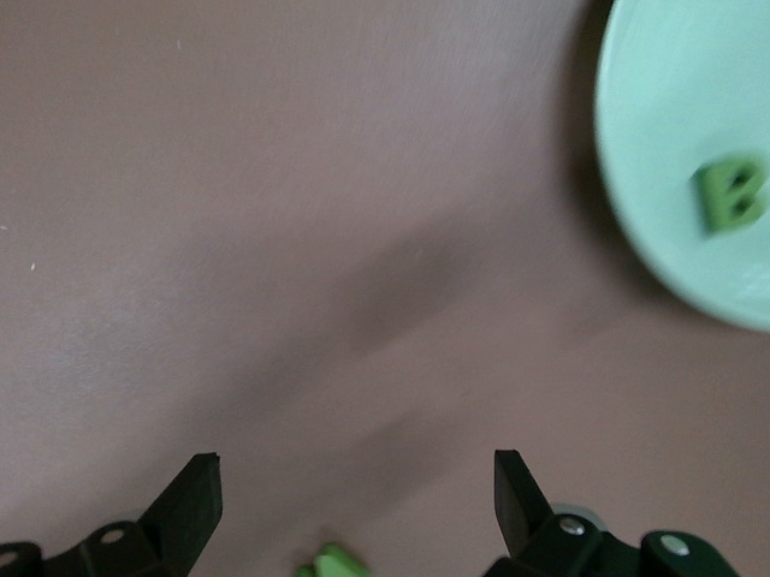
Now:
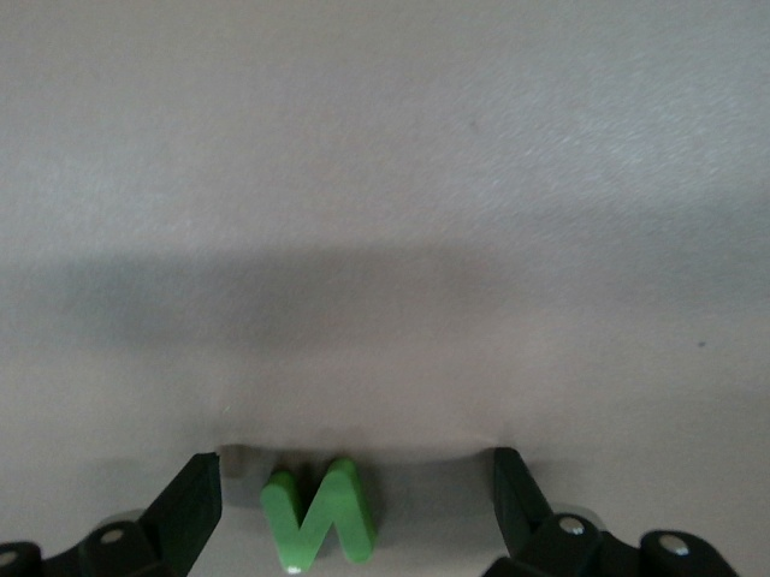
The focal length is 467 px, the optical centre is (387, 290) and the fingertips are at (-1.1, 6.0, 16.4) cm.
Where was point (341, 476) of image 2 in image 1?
[332, 561]
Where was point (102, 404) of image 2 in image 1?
out of view
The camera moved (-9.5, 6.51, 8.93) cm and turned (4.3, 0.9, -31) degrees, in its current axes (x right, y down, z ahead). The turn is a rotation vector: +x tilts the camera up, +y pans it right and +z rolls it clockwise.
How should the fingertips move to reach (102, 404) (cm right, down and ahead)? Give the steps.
Same point in image 1: out of view, so can't triangulate
Depth: about 15.2 cm
Right of the camera: about -9.4 cm
Down from the camera: about 3.8 cm
From the fingertips = (right, down, depth) - fingertips = (-9.4, 3.8, 15.2) - (-1.1, 6.0, 16.4) = (-8.3, -2.2, -1.2) cm
Is that point where the fingertips would close? no
